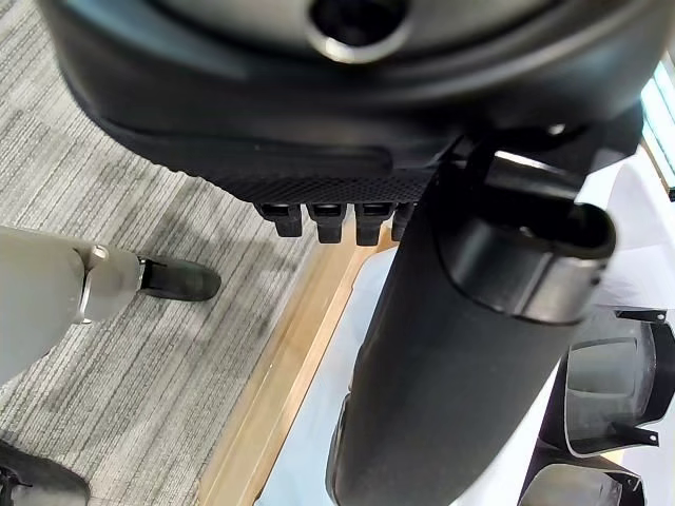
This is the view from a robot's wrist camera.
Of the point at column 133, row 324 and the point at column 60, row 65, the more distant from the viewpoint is the point at column 133, row 324.
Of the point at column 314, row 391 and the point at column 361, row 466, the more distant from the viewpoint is the point at column 314, row 391.
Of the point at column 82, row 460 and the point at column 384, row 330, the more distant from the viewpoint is the point at column 82, row 460.
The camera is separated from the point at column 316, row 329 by forty-eight centimetres.
